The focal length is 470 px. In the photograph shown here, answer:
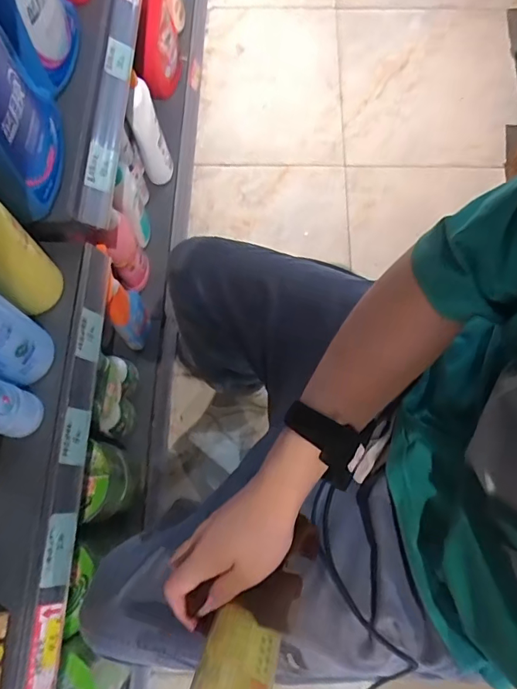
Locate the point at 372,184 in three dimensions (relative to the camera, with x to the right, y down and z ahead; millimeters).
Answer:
(294, -412, 1209)

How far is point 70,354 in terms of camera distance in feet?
2.08

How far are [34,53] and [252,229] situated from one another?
0.69 m

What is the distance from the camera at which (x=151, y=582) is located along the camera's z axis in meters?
0.49

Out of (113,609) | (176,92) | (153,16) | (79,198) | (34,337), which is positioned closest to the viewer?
(113,609)

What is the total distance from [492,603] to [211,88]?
139.4cm

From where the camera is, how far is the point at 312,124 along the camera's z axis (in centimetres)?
130.1

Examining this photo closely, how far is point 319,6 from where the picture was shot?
1.44 metres

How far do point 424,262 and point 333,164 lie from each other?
1.04 meters

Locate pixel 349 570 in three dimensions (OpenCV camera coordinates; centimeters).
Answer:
(8.4, 21.0, 43.4)

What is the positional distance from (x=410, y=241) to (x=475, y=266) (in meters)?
0.90

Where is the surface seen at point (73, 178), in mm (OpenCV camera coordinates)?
(-258, -231, 653)

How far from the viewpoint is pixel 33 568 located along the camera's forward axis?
1.812 ft

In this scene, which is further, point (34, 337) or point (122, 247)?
point (122, 247)

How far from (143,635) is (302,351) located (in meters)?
0.34

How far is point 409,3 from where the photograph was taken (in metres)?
1.42

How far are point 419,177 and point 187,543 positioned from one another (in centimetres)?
112.9

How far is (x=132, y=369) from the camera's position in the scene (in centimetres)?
90.3

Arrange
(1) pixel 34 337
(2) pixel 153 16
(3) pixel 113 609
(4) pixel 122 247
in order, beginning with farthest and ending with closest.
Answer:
(2) pixel 153 16 > (4) pixel 122 247 > (1) pixel 34 337 > (3) pixel 113 609

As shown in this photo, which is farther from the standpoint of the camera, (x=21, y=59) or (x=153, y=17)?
(x=153, y=17)

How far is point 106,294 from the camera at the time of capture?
72.1 centimetres

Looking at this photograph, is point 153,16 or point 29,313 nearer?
point 29,313

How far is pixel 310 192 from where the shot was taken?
1.15 meters
